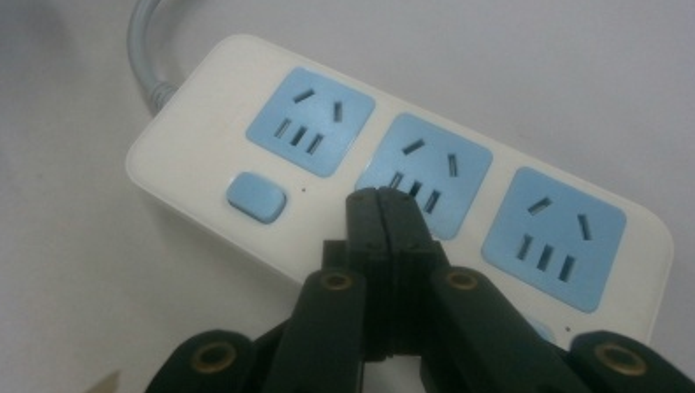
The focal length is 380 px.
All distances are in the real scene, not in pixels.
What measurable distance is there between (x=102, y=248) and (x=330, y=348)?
5.14 inches

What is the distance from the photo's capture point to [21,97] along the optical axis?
0.172 metres

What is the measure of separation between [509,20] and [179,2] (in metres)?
0.162

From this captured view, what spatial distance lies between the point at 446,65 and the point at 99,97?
15.8cm

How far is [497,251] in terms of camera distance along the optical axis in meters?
0.111

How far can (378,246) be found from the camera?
78 millimetres

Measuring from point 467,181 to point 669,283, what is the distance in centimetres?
8.6

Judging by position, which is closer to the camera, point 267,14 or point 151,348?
point 151,348

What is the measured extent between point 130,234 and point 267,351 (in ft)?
0.366

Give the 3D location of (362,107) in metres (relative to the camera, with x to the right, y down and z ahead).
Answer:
(0.005, -0.030, 0.130)

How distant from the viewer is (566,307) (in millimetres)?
105

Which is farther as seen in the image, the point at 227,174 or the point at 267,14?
the point at 267,14

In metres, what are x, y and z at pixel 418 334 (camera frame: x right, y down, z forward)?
(0.015, 0.029, 0.080)

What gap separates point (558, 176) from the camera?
0.119 metres

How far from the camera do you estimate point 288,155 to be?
0.125 m

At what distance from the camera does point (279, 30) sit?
18.0 centimetres

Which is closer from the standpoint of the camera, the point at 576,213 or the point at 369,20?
the point at 576,213

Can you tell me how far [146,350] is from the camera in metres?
0.133

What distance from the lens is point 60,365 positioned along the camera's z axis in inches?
5.21

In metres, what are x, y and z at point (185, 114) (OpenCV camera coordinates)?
(-0.057, -0.029, 0.132)

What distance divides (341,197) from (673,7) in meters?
0.186

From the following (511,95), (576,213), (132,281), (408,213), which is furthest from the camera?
(511,95)

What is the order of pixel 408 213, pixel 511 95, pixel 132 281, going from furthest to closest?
pixel 511 95 → pixel 132 281 → pixel 408 213
